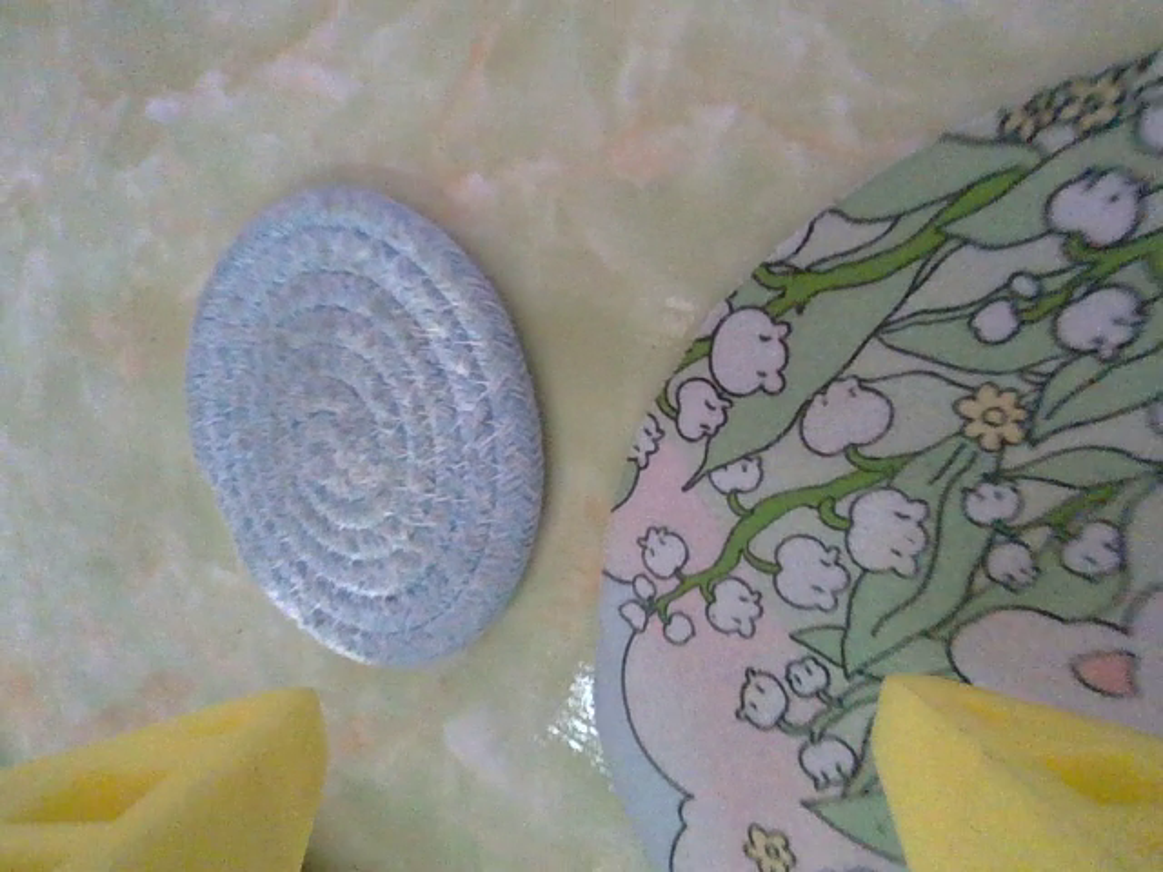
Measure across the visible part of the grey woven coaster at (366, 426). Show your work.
True size ≈ 10.3 cm
Opposite edges: (271, 210), (468, 641)
Apparent size = √((468 - 271)² + (641 - 210)²) = 474 px
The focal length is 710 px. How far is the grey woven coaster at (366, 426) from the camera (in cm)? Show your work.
Depth = focal length · true size / apparent size = 710 · 10.3 / 474 = 15.4 cm
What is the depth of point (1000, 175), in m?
0.09
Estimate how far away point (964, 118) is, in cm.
9.2
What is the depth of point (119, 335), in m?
0.21
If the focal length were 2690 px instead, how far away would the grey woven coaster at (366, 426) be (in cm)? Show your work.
Depth = focal length · true size / apparent size = 2690 · 10.3 / 474 = 58.5 cm
